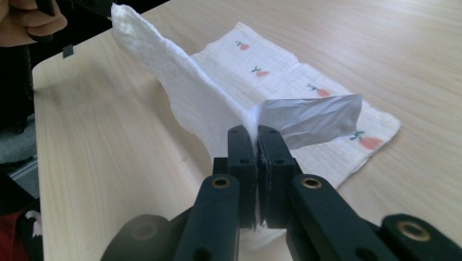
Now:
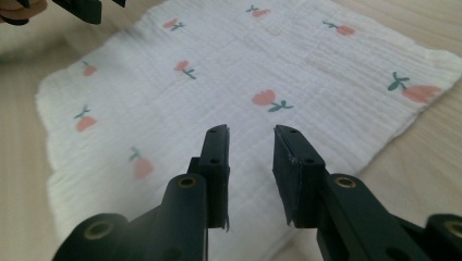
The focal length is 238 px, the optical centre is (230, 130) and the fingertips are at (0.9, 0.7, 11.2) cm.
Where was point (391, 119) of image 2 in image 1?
[350, 160]
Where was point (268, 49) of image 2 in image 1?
[267, 103]
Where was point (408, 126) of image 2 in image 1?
[361, 166]
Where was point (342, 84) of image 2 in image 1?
[319, 133]
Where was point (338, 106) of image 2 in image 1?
[316, 149]
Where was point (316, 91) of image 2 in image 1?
[301, 138]
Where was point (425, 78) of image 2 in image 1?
[374, 133]
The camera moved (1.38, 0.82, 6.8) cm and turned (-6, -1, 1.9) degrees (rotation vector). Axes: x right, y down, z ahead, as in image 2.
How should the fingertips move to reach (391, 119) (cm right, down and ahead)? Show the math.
Match in image 1: (350, 160)
Lens distortion: small
With the camera's turn undone = (350, 160) rotated by (6, 1, -1.9) degrees = (355, 131)
Disparity in x = 355 − 391 = -36 px
Pixels from centre = 355 − 230 = 125 px
Depth = (focal length × move right − pixels from centre × move ahead) / disparity = (238 × 1.38 − 125 × 6.8) / (-36) = (328.44 − 850) / (-36) = -521.56 / (-36) = 14.5 cm
Right of the camera = (x − centre x) × depth / focal length = (391 − 230) × 14.5 / 238 = 9.8 cm
Down from the camera = (y − centre y) × depth / focal length = (119 − 130) × 14.5 / 238 = -0.7 cm
Offset = (right, down, depth) − fingertips = (9.8, -0.7, 14.5) − (0.9, 0.7, 11.2) = (8.9, -1.4, 3.3) cm
Would closing now pinch that exact spot? no
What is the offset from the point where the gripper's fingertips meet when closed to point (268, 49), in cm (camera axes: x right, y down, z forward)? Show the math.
Match in image 1: (267, 103)
Lens distortion: small
With the camera's turn undone = (267, 103) rotated by (6, 1, -1.9) degrees = (271, 76)
Disparity in y = 76 − 49 = 27 px
Pixels from centre = 76 − 130 = -54 px
Depth = (focal length × move down − pixels from centre × move ahead) / disparity = (238 × 0.82 − (-54) × 6.8) / 27 = (195.16 − (-367.2)) / 27 = 562.36 / 27 = 20.8 cm
Right of the camera = (x − centre x) × depth / focal length = (268 − 230) × 20.8 / 238 = 3.3 cm
Down from the camera = (y − centre y) × depth / focal length = (49 − 130) × 20.8 / 238 = -7.1 cm
Offset = (right, down, depth) − fingertips = (3.3, -7.1, 20.8) − (0.9, 0.7, 11.2) = (2.4, -7.8, 9.6) cm
Would closing now pinch that exact spot? no
